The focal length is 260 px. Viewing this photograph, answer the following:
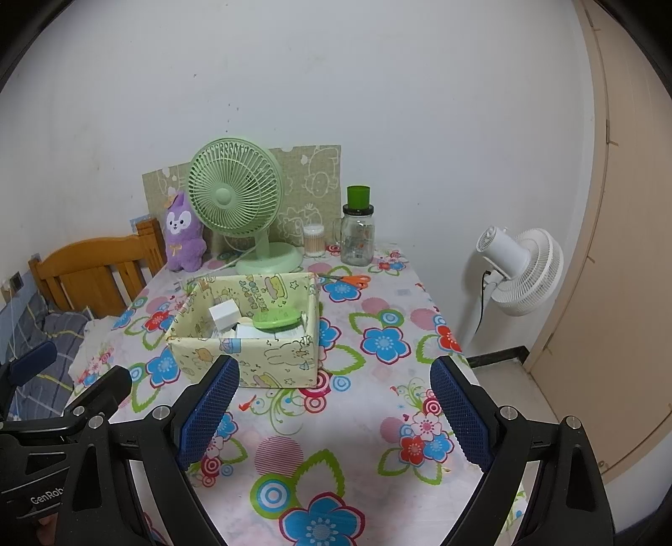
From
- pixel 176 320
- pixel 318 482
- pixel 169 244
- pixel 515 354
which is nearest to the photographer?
pixel 318 482

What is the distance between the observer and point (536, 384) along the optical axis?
101.9cm

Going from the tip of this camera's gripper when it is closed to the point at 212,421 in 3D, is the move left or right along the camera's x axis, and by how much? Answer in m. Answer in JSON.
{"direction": "left", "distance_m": 0.049}

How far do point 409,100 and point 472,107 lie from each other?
0.208 metres

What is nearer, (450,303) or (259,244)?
(259,244)

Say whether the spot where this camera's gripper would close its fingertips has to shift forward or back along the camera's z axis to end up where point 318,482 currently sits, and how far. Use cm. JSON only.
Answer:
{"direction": "forward", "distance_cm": 9.4}

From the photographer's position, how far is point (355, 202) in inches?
21.75

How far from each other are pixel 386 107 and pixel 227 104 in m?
0.416

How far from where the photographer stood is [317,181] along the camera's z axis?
65.3 centimetres

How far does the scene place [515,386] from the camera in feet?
3.451

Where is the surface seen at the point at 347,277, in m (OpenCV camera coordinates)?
(0.030, -0.023, 0.584)

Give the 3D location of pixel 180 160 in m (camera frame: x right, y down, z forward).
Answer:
(-0.433, -0.360, 0.570)

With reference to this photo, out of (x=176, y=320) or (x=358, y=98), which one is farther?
(x=358, y=98)

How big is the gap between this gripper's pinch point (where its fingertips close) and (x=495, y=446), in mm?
88

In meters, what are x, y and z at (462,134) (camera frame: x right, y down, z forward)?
(0.373, -0.448, 0.589)

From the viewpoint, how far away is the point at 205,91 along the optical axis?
0.474 meters

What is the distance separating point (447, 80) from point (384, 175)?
14.34 inches

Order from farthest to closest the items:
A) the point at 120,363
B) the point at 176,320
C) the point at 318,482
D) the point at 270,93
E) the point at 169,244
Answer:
the point at 169,244 → the point at 270,93 → the point at 120,363 → the point at 176,320 → the point at 318,482

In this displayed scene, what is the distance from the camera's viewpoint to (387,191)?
680mm

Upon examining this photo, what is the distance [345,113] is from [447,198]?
38.7cm

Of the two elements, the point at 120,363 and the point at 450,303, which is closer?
the point at 120,363

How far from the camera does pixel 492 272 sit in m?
0.664

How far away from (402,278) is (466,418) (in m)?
0.515

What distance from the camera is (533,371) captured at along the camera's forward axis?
41.17 inches

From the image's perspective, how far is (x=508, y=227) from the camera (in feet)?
2.482

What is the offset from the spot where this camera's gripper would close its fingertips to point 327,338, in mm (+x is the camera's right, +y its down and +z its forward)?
(-12, 47, 292)

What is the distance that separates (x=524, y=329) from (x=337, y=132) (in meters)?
1.270
